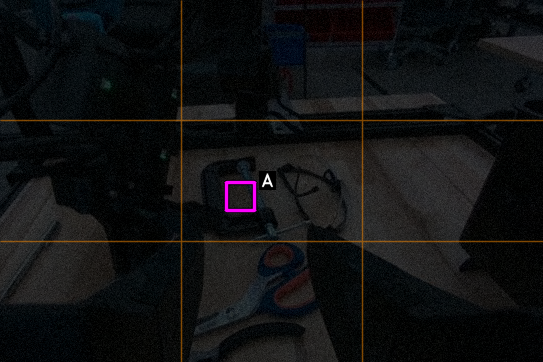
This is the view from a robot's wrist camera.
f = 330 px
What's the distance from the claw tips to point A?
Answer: The Euclidean distance from the gripper fingertips to point A is 332 millimetres.
